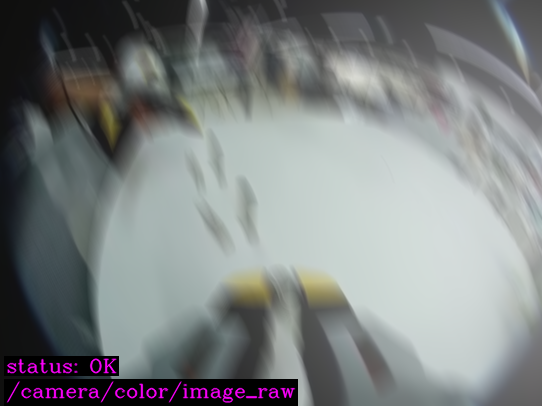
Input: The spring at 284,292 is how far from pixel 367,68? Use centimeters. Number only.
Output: 592.0
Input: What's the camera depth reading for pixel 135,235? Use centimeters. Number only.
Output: 17.1
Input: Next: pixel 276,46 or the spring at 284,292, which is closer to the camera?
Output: spring at 284,292
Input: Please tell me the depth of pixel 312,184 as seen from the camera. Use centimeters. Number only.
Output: 28.9
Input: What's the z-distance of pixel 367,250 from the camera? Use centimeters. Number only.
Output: 19.8
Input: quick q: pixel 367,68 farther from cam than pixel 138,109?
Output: yes
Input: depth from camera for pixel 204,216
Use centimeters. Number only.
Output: 20.9
